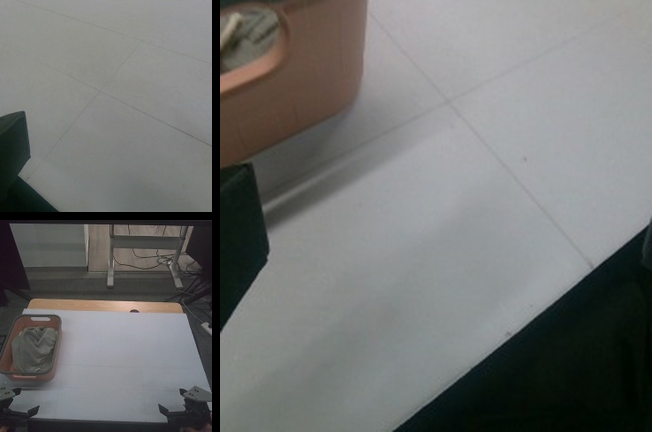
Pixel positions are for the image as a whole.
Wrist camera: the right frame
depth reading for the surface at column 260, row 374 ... 138 millimetres.
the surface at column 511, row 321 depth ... 158 millimetres.
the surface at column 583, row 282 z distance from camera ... 171 millimetres.
